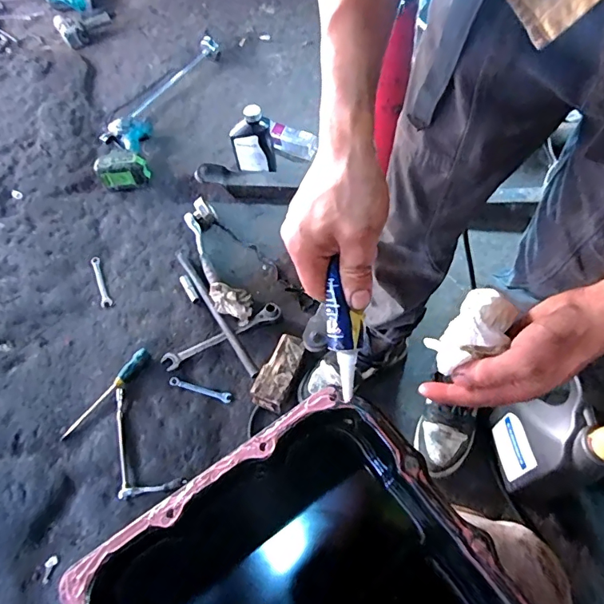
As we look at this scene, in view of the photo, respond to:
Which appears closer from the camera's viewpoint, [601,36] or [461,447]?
[601,36]

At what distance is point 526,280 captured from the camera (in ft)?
2.086

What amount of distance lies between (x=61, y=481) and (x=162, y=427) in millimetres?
210

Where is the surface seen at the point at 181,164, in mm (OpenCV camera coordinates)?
(-368, -420, 1410)

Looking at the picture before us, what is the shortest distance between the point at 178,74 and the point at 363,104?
1.596 metres

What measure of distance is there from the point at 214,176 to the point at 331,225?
3.505 feet

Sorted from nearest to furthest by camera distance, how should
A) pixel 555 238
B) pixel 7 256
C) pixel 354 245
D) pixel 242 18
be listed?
1. pixel 354 245
2. pixel 555 238
3. pixel 7 256
4. pixel 242 18

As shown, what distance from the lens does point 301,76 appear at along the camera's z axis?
1553 mm

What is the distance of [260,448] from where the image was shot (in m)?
0.350

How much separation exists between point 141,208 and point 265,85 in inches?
26.26

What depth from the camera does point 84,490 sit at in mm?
888

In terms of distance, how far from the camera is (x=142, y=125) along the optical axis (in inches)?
56.06

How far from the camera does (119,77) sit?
1695 mm

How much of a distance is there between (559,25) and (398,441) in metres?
0.354

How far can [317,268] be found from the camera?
1.103 feet

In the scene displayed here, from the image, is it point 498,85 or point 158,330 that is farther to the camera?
point 158,330

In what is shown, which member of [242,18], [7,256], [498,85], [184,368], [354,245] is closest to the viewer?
[354,245]

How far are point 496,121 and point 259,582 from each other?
470 mm

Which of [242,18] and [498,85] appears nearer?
[498,85]

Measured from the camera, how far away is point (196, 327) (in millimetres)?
1094

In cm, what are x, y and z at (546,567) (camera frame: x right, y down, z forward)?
(18.6, 20.3, 35.1)

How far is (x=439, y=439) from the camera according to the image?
2.899 feet

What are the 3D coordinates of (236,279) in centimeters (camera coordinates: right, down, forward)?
(-16.5, -5.7, 115.4)
